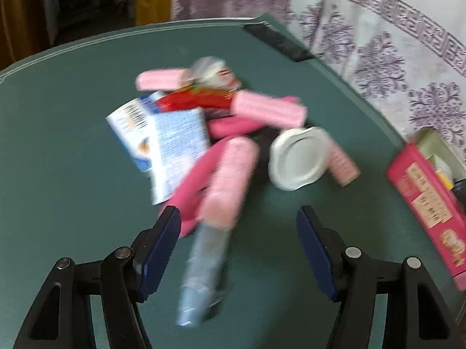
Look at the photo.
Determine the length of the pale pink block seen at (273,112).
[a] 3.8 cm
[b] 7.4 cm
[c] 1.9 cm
b
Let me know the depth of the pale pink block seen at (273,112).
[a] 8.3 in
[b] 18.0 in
a
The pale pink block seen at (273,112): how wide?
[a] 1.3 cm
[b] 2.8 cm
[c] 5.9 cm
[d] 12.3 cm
b
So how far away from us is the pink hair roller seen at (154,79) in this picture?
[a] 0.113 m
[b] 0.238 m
b
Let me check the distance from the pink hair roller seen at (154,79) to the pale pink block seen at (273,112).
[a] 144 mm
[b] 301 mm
a
